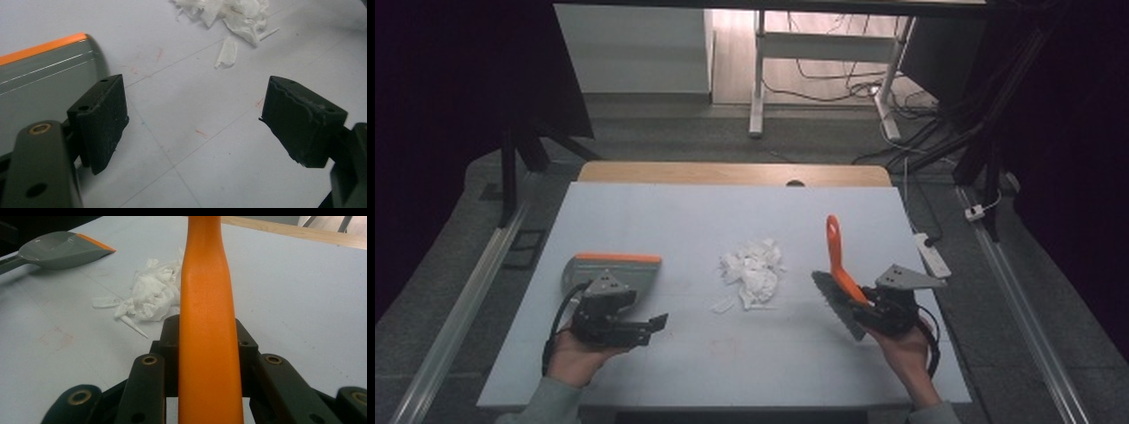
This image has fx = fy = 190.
Question: Depth of point (112, 263) from the viewer?
Answer: Depth: 14.3in.

Question: Along the viewing direction, how far away is the handle at (208, 323)?
Answer: The camera is 2.9in from the handle at (208, 323).

Question: i need the depth for the dustpan at (61, 251)
Answer: Looks like 16.6in.

Question: At what distance from the camera does point (169, 384) appear?
Answer: Around 3.1in.

Question: Estimate how far the handle at (208, 323) lies from the dustpan at (61, 251) in the physical scene.
Answer: roughly 18.7in

Question: Which is nearer in depth, point (265, 331) or point (237, 407)?
Answer: I'd say point (237, 407).

